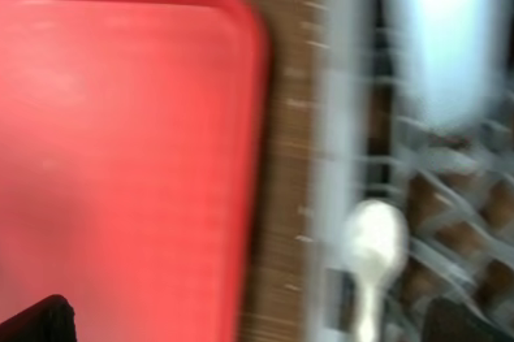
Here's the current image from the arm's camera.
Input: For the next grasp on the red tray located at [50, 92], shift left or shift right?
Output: Should be left.
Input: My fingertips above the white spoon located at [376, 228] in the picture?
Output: No.
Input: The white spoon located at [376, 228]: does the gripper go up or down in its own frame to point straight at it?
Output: In the gripper's own frame, the vertical direction toward the white spoon located at [376, 228] is down.
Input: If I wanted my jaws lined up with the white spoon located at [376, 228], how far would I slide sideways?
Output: Roughly 7.6 cm right for the white spoon located at [376, 228].
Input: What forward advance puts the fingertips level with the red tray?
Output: The red tray is 23.7 cm ahead.
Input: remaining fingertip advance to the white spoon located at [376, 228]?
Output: 14.1 cm.
